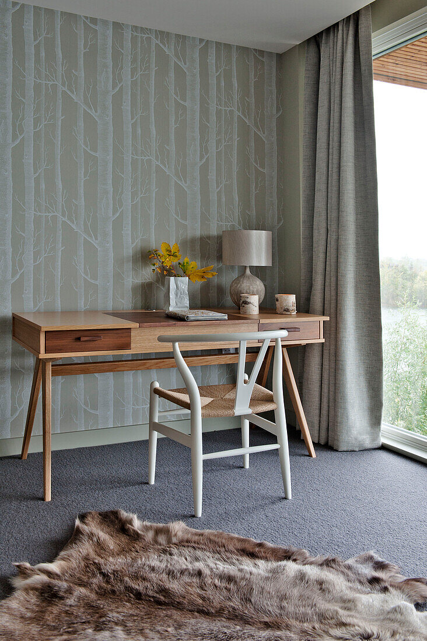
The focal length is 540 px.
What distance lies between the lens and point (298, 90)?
11.1 feet

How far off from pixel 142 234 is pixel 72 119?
0.72m

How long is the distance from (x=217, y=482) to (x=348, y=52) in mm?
2347

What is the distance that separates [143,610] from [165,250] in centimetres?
196

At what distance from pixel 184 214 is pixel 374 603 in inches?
91.1

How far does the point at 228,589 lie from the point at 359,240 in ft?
6.48

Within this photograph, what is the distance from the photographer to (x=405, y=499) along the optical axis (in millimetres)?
2350

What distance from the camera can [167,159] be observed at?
3.19 m

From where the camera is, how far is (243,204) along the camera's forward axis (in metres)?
3.44

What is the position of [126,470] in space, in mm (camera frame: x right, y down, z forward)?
(-429, 743, 2693)

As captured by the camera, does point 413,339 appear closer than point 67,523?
No

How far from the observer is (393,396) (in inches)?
119

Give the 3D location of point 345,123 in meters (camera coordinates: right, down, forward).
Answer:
(0.71, -1.06, 2.93)

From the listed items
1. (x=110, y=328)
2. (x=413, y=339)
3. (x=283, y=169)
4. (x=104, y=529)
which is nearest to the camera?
(x=104, y=529)

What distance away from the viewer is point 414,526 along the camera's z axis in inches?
82.6

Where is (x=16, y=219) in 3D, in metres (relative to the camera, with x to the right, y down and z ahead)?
(-1.03, -0.53, 2.83)

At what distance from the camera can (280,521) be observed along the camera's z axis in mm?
2133

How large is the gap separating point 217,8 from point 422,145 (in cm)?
128

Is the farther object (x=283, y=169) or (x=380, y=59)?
(x=283, y=169)

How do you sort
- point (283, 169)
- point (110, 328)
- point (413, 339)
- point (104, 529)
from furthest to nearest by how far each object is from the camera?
point (283, 169) > point (413, 339) > point (110, 328) > point (104, 529)

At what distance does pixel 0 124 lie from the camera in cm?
278

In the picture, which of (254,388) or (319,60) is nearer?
(254,388)

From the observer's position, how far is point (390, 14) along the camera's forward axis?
9.14 feet
